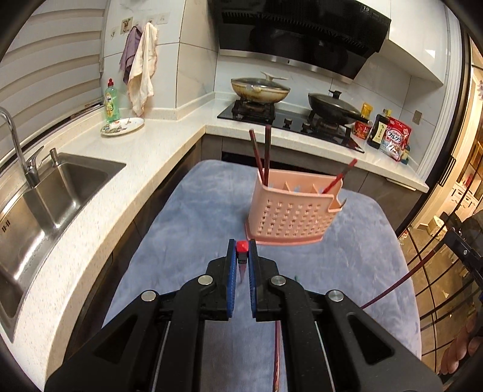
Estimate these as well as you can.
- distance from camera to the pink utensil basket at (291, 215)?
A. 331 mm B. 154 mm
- A
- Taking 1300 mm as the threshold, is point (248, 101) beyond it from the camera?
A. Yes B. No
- B
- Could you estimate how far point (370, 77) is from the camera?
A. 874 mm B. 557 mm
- A
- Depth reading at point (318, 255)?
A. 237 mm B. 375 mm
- B
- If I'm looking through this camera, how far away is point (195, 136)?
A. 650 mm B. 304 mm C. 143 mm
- A
